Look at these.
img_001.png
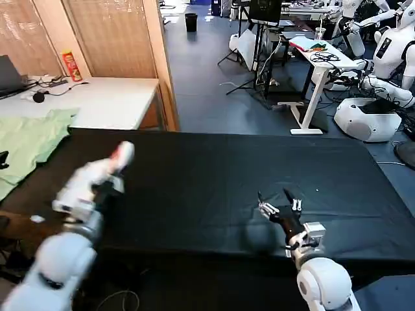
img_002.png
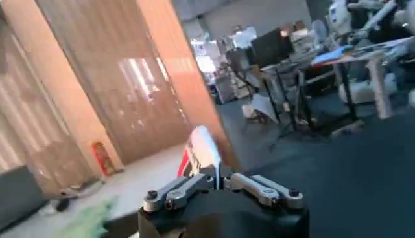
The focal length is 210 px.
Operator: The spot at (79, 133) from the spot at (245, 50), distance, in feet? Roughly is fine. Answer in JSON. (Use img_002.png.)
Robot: {"value_ft": 8}
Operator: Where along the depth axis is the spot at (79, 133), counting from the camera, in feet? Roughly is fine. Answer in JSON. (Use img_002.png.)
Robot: {"value_ft": 5}
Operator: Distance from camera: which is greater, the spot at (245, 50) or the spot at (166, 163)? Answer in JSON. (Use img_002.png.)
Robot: {"value": "spot at (245, 50)"}
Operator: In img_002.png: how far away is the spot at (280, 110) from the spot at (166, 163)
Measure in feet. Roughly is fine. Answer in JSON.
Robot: {"value_ft": 10}
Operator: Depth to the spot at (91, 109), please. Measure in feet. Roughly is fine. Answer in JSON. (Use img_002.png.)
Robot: {"value_ft": 4}
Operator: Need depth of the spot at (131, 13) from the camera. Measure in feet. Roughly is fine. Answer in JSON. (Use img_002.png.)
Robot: {"value_ft": 4}
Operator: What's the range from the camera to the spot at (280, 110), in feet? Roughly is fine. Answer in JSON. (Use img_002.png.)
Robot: {"value_ft": 12}
